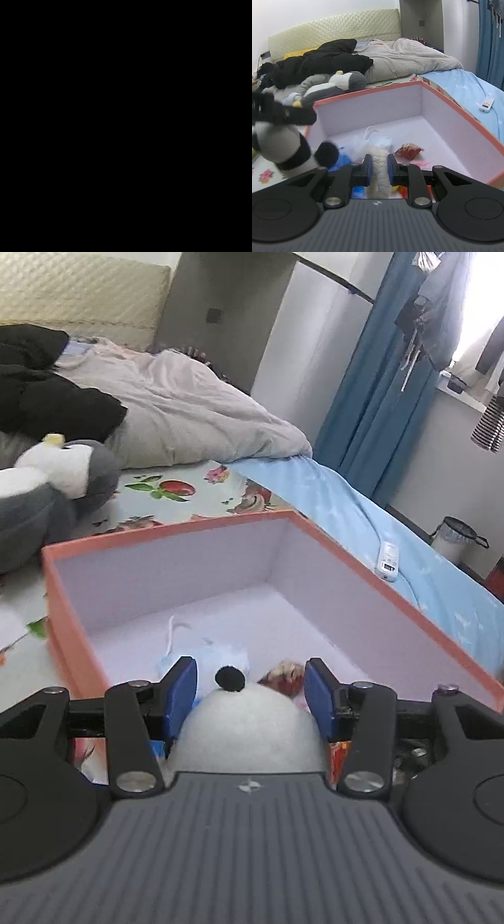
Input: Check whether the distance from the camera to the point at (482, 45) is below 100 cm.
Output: Nope.
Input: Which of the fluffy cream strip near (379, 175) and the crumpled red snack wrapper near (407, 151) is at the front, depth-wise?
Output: fluffy cream strip
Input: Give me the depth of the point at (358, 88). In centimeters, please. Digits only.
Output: 56
